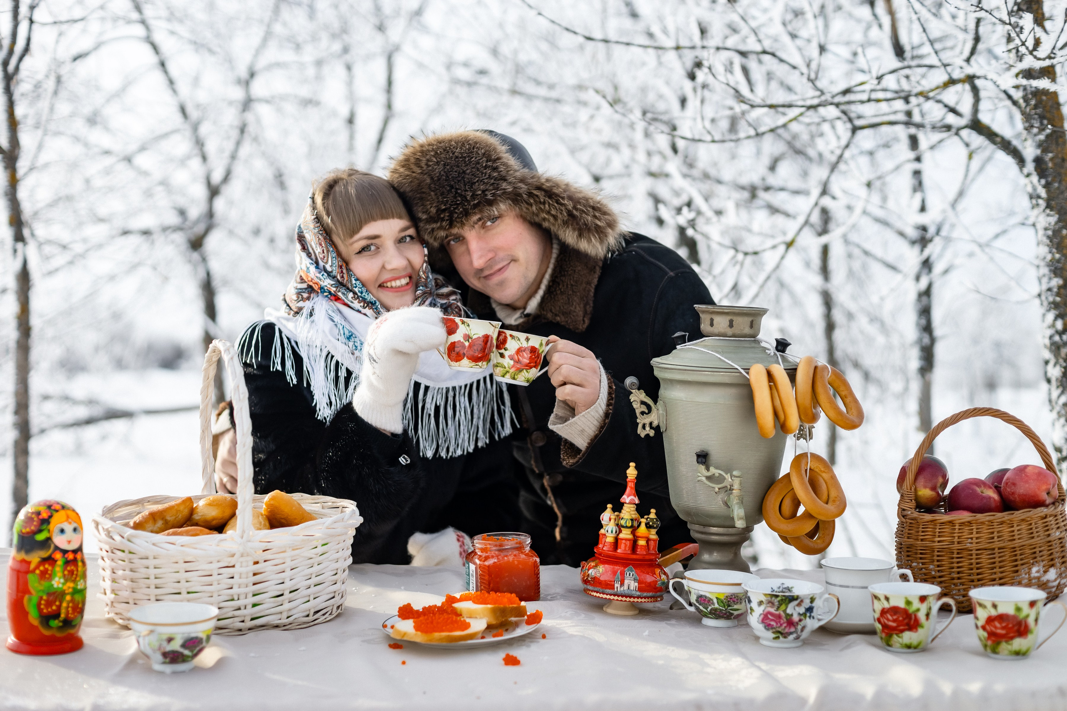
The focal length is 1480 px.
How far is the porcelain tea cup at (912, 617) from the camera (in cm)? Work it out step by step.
Edge pixels: (872, 611), (957, 612)
Actual span ≈ 9.6 cm
Span in pixels = √((957 - 872)² + (612 - 611)²) = 85 px
Distance from the camera = focal length · actual span / span in pixels = 1480 · 9.6 / 85 = 167.2 cm
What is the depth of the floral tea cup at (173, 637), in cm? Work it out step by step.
Edge pixels: (128, 613), (217, 613)
Actual span ≈ 9.7 cm
Span in pixels = 217 - 128 = 89 px
Distance from the camera = focal length · actual span / span in pixels = 1480 · 9.7 / 89 = 161.3 cm
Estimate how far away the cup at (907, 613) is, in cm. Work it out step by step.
Edge pixels: (873, 612), (956, 612)
Actual span ≈ 9.5 cm
Span in pixels = 956 - 873 = 83 px
Distance from the camera = focal length · actual span / span in pixels = 1480 · 9.5 / 83 = 169.4 cm
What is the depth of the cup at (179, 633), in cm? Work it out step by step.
Edge pixels: (128, 614), (217, 614)
Actual span ≈ 9.7 cm
Span in pixels = 217 - 128 = 89 px
Distance from the camera = focal length · actual span / span in pixels = 1480 · 9.7 / 89 = 161.3 cm
